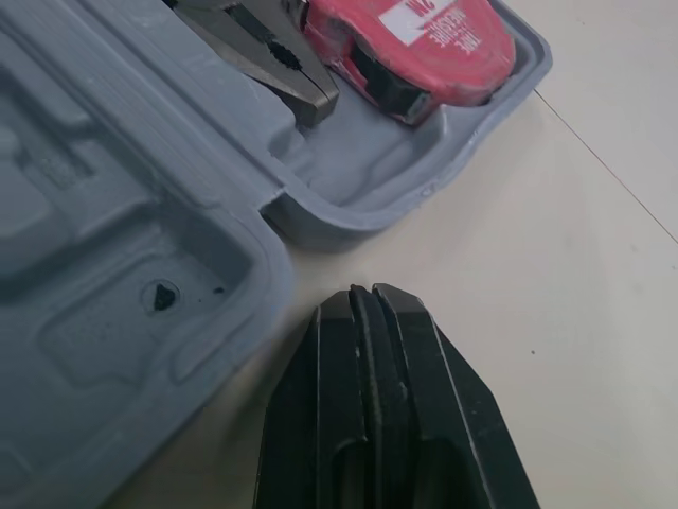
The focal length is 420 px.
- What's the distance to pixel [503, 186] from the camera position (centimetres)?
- 13.1 centimetres.
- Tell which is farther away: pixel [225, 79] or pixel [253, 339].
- Pixel [225, 79].
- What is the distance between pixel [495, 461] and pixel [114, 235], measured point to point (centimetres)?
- 7.2 centimetres.
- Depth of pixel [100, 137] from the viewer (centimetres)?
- 7.7 centimetres.
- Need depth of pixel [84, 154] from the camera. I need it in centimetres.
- 7.7 centimetres.
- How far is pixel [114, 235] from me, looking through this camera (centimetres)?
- 7.7 centimetres.
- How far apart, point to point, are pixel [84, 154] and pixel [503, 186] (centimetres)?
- 11.2 centimetres.
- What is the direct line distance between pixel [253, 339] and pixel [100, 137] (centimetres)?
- 4.9 centimetres.
